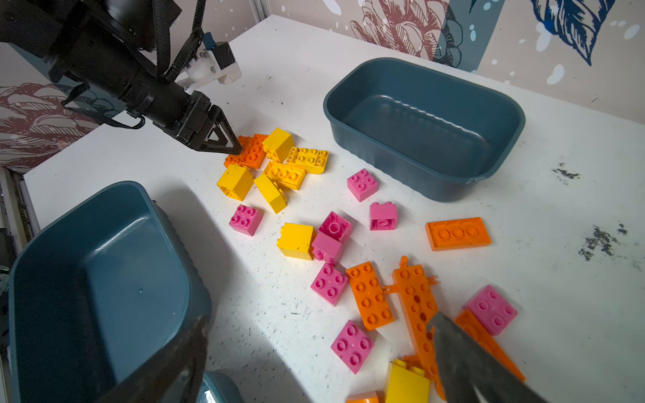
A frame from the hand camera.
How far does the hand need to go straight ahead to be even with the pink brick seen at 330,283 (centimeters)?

12.6 centimeters

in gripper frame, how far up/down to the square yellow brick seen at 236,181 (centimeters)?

down: 4.3 centimeters

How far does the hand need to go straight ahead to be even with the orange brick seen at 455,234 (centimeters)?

16.2 centimeters

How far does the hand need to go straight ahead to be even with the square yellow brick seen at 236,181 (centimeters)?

24.8 centimeters

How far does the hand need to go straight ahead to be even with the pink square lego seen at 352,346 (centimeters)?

7.5 centimeters

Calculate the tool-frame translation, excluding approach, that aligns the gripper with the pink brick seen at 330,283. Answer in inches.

right: 0.5 inches, down: 4.3 inches

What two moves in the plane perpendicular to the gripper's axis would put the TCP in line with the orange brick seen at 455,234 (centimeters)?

right: 16.4 centimeters, down: 7.3 centimeters

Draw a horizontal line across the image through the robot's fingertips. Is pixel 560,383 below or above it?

below

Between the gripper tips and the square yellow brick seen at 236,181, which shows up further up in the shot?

the square yellow brick seen at 236,181

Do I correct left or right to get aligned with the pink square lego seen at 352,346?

right

